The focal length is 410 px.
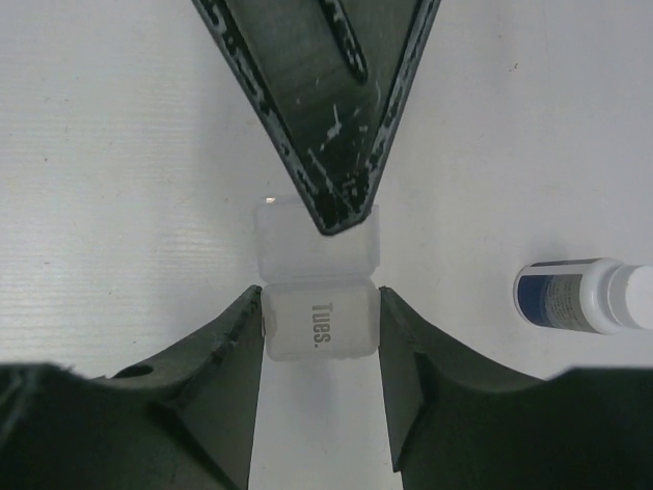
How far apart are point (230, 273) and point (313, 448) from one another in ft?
0.41

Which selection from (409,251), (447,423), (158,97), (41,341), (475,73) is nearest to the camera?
(447,423)

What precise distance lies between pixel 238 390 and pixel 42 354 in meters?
0.19

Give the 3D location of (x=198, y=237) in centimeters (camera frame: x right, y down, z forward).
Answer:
(-8.0, -0.5, 25.4)

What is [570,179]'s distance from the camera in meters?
0.34

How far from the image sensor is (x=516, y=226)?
322 mm

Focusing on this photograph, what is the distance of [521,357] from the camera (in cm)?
31.2

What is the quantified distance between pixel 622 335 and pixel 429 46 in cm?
29.2

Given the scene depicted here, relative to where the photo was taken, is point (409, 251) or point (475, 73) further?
point (475, 73)

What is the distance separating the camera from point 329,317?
125 millimetres

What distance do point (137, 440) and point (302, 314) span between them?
73 millimetres

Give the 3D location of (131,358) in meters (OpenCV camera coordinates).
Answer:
(-0.115, 0.067, 0.236)

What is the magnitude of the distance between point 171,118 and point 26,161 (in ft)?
0.28

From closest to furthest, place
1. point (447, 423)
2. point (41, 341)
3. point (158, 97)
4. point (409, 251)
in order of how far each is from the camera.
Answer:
point (447, 423), point (41, 341), point (158, 97), point (409, 251)

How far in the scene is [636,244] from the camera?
0.36m

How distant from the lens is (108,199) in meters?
0.24

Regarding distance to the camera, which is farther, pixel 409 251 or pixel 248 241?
pixel 409 251

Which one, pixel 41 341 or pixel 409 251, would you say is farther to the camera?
pixel 409 251

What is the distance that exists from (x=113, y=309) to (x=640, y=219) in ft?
1.42

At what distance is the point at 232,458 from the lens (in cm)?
9.1

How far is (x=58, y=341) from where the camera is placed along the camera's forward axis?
22.7 cm

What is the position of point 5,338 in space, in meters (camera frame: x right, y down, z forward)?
(-0.177, 0.052, 0.220)

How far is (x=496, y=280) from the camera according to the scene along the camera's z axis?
312 millimetres
